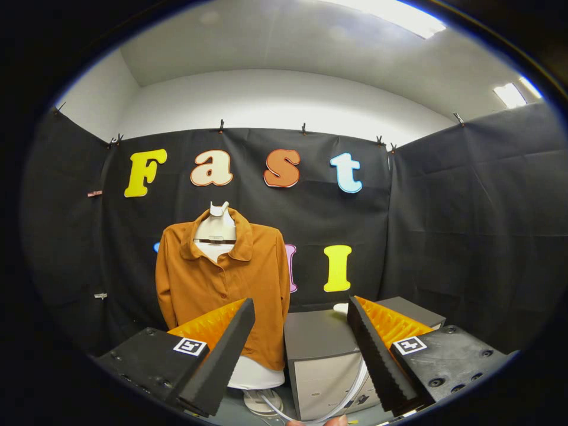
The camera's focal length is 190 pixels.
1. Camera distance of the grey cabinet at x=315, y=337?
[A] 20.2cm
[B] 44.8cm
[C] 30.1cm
[B] 44.8cm
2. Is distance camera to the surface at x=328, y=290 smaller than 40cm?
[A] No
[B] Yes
[A] No
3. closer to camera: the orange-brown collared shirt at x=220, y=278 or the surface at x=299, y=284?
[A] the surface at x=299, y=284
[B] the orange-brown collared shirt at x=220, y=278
[B] the orange-brown collared shirt at x=220, y=278
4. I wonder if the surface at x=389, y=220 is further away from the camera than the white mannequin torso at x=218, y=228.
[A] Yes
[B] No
[A] Yes
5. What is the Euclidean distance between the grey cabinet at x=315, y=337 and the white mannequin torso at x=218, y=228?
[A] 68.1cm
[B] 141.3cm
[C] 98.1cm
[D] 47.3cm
[D] 47.3cm
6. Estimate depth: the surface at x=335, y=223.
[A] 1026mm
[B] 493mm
[A] 1026mm
